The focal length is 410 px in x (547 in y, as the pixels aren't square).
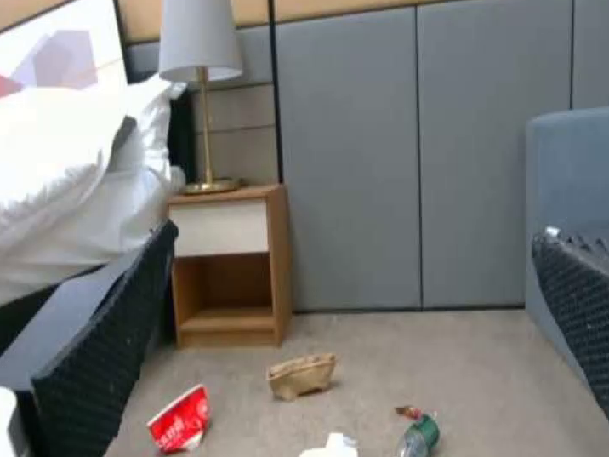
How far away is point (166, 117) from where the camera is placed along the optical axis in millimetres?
1634

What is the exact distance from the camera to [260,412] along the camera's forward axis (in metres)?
1.12

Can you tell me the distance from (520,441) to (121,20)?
1.79 m

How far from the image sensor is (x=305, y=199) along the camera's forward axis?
1726 mm

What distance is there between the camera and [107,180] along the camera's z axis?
49.61 inches

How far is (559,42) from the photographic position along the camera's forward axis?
4.923ft

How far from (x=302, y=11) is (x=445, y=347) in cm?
109.8

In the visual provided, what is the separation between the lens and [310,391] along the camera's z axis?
118.9cm

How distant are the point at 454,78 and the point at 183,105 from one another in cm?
108.4

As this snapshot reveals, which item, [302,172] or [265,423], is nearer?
[265,423]

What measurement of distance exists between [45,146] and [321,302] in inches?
42.40

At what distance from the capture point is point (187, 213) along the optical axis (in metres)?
1.48

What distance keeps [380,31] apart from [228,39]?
0.58 meters

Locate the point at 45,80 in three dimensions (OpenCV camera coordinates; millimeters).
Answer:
(-1086, -465, 1797)

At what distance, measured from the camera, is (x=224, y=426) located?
107.3 cm

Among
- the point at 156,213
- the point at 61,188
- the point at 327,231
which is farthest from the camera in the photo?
the point at 327,231

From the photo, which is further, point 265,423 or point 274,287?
point 274,287

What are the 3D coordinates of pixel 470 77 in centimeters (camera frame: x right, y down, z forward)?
(63.7, -43.1, 156.5)

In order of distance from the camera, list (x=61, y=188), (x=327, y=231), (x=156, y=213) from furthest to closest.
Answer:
(x=327, y=231) → (x=156, y=213) → (x=61, y=188)

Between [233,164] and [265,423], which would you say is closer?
[265,423]

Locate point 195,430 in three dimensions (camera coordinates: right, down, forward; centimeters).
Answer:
(-27.2, 37.9, 103.0)

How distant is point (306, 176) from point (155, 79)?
675 mm

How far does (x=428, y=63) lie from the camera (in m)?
1.59
